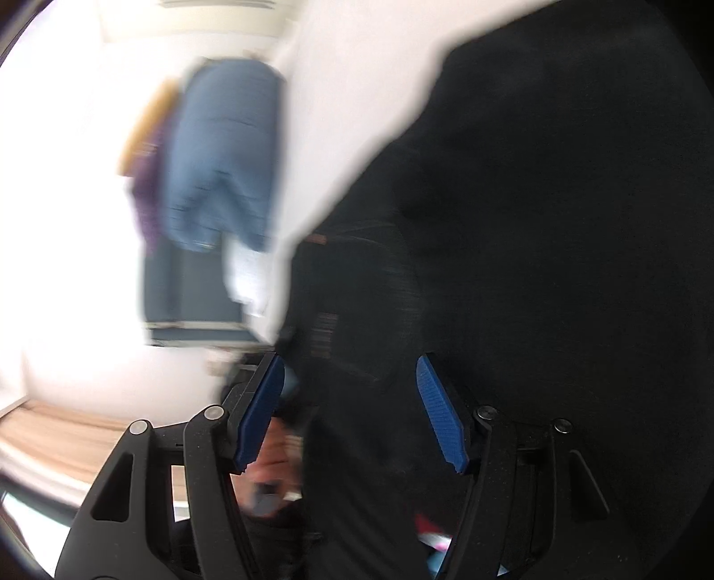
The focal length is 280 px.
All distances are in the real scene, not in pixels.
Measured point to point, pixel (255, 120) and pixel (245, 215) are 13 inches apart.
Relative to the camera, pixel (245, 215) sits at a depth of 34 inches.
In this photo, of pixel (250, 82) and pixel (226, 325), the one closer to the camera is pixel (250, 82).
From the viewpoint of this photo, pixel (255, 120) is 27 inches away.
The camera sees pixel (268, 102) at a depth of 29 inches.
